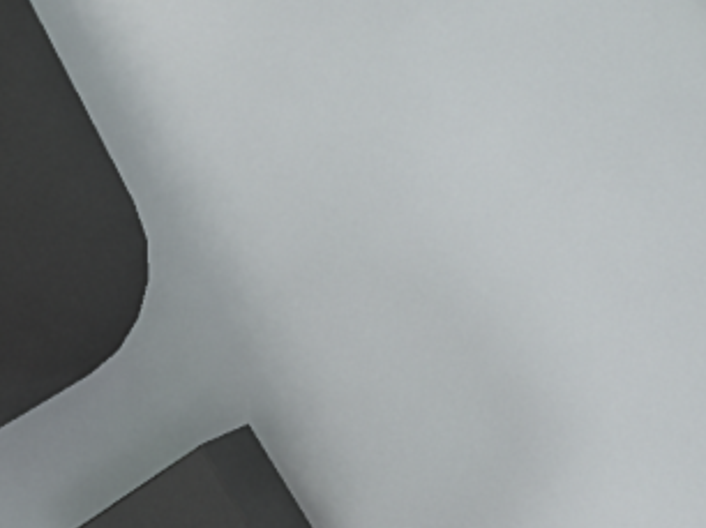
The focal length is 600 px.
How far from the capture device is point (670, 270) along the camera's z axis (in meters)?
0.143

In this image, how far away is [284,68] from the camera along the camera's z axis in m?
0.176

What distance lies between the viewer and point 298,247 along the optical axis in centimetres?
17.2

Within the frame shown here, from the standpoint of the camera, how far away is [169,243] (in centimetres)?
18.3

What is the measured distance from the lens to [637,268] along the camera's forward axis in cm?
14.5

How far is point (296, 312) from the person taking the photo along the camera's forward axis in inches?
6.72

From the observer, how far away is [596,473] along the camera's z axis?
144 millimetres
